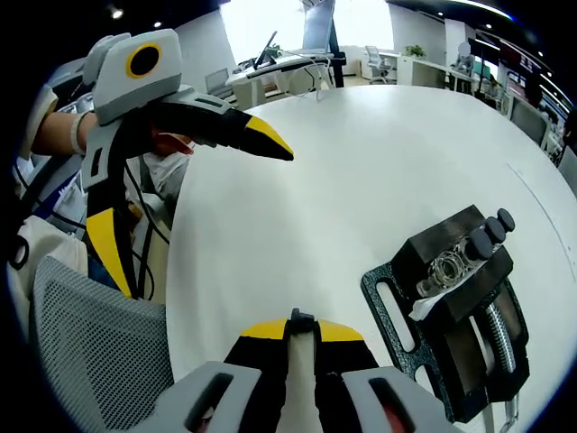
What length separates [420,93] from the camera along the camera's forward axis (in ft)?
1.306

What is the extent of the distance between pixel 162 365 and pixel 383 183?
312 millimetres

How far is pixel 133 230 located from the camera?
1.230m

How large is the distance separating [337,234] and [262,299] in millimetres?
83

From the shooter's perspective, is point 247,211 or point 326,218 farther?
point 247,211

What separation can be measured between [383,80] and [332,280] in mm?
4563

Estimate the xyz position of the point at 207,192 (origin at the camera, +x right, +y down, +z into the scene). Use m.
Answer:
(-0.124, -0.050, 0.238)

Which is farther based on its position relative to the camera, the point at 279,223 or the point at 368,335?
the point at 279,223

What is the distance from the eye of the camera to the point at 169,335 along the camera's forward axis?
5.14 inches

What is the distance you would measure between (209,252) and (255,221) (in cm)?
5.7

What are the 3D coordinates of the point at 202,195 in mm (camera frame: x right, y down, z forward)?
(-132, -47, 238)

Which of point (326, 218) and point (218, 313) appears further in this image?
point (326, 218)

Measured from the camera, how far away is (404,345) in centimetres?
10.1

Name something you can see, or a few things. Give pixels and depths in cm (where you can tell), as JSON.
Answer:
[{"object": "open glass vial", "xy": [444, 268]}, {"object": "rubber stopper", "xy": [301, 319], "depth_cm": 12.0}, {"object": "vise", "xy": [452, 308], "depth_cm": 7.2}]

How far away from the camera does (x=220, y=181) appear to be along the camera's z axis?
247 millimetres

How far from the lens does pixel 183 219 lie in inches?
8.52

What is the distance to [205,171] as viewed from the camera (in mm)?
274

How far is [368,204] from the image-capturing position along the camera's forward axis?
0.178 meters
